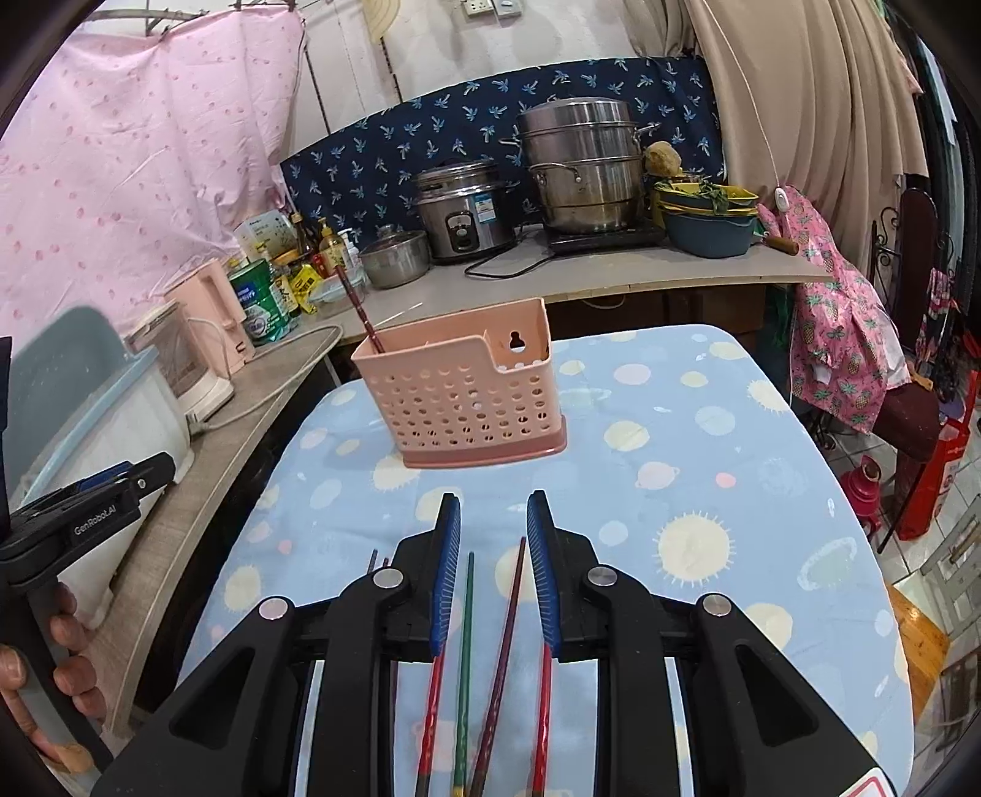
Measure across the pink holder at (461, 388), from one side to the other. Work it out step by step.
Actual size ~ 15.9 cm
Opposite edges: (444, 316), (474, 465)
Apparent size = sqrt((474 - 444)**2 + (465 - 316)**2) = 152 px
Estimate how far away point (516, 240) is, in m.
0.98
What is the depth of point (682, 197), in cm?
61.6
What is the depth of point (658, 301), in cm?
75.0
